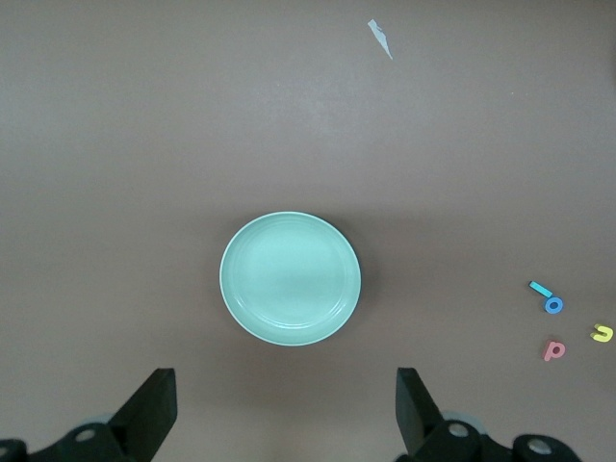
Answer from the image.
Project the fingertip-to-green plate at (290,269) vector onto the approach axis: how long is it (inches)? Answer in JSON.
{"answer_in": 14.8}
